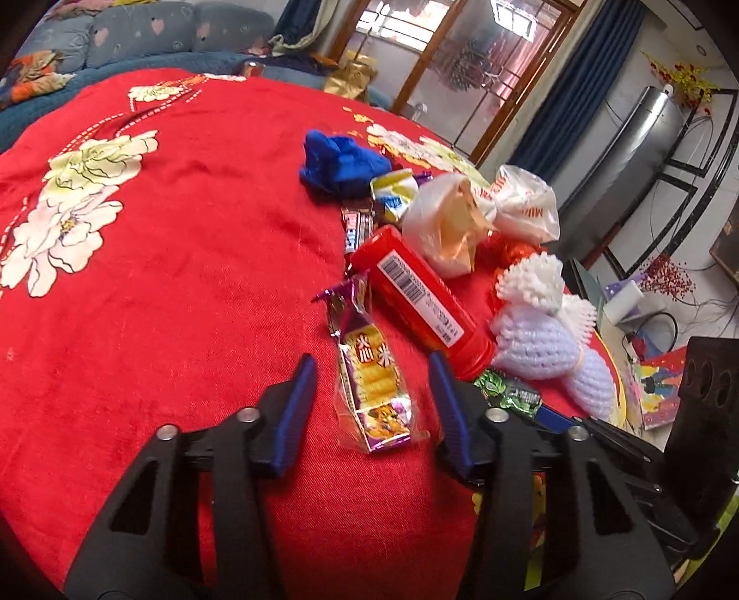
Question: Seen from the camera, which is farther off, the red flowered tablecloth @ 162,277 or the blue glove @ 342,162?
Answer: the blue glove

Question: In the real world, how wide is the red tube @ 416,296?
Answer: 29 millimetres

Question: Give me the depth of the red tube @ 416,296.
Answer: 142 millimetres

